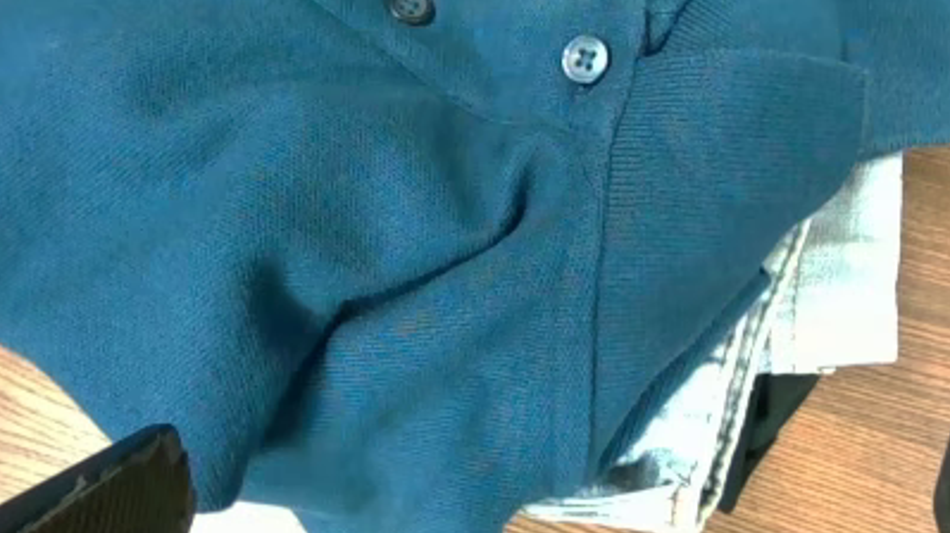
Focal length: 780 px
[request] How far is the deep-blue garment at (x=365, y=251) from my fingertips?
A. 244 millimetres B. 122 millimetres C. 173 millimetres D. 87 millimetres
[reply] D.
